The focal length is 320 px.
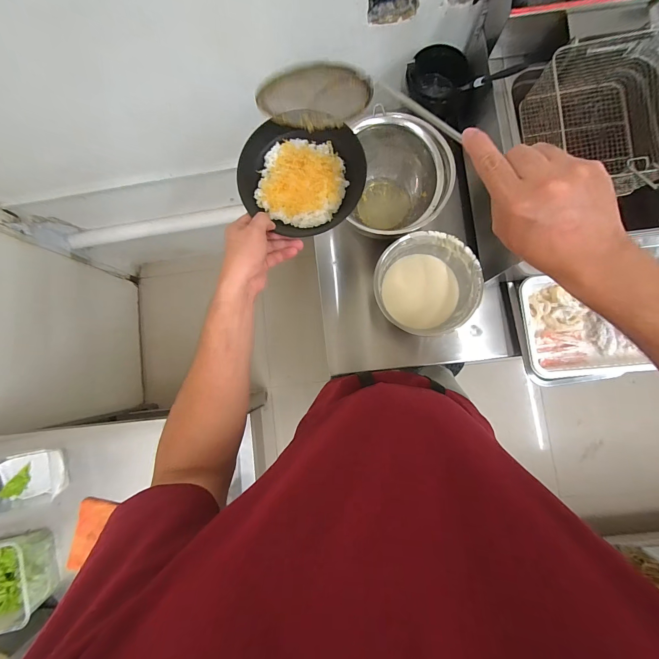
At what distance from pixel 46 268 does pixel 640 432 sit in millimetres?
2182

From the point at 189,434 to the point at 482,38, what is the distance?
2.506ft

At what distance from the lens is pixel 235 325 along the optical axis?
0.396m

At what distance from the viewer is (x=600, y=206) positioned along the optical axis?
236 millimetres

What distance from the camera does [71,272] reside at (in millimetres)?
1114

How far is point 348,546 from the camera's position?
0.216 m

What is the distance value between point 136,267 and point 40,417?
692mm

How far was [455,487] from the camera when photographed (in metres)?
0.261

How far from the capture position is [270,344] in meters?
1.368

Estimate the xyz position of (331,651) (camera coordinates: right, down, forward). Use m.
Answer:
(0.001, 0.178, 0.174)

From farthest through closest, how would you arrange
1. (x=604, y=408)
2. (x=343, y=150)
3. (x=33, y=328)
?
1. (x=604, y=408)
2. (x=33, y=328)
3. (x=343, y=150)

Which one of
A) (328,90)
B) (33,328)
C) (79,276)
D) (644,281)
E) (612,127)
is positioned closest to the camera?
(644,281)

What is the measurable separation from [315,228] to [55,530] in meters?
0.801

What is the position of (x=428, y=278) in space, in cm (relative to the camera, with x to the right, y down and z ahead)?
(19.8, -10.1, 63.2)

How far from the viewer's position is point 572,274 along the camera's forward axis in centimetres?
26.1

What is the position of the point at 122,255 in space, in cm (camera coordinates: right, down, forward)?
(-84.6, -30.4, 129.3)

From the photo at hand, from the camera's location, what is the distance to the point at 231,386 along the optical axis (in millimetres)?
392

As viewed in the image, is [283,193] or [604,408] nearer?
[283,193]

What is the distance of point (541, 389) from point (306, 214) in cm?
156.6

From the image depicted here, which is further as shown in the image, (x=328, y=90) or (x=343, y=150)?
(x=343, y=150)

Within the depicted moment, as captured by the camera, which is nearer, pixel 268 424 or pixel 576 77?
pixel 576 77

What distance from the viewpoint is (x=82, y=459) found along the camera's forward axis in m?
0.691

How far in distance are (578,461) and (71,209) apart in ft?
7.213
